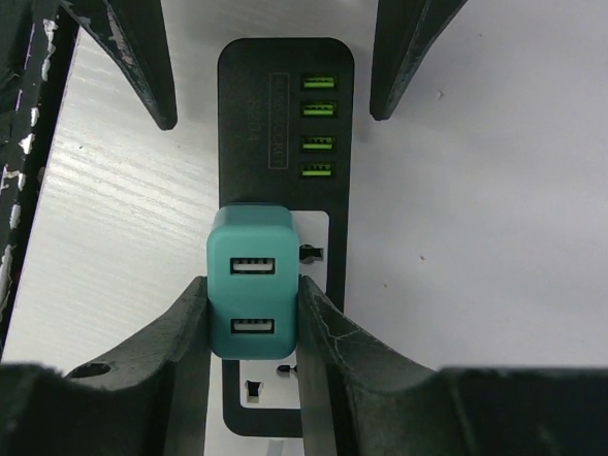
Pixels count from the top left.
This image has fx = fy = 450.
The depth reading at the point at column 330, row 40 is 0.16 m.
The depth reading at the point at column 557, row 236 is 0.21 m.
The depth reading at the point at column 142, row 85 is 0.14 m.
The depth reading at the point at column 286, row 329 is 0.13 m.
